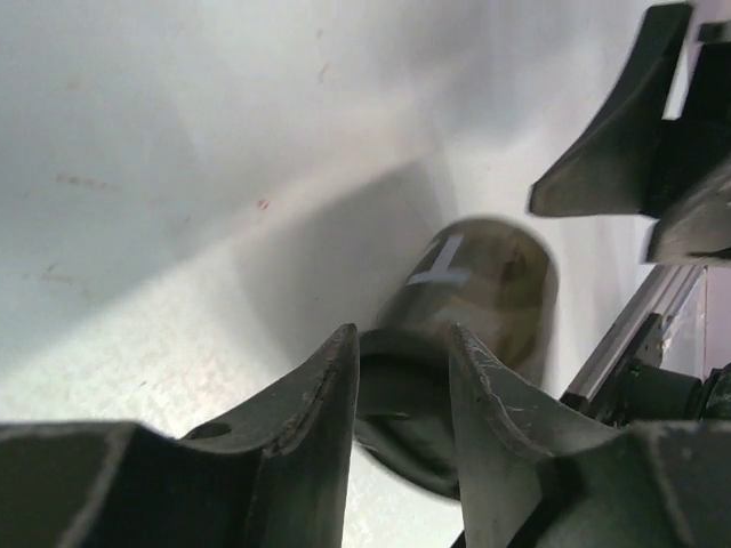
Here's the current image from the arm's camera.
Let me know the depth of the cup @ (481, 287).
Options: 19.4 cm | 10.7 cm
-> 19.4 cm
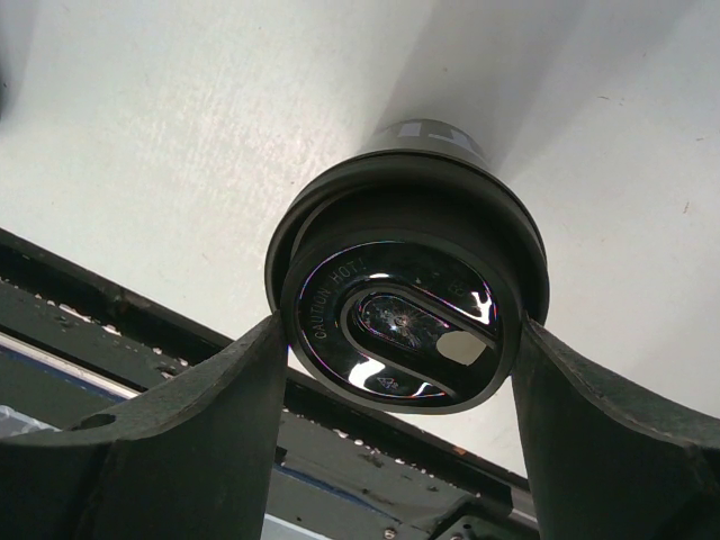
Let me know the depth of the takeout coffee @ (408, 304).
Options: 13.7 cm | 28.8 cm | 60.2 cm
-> 13.7 cm
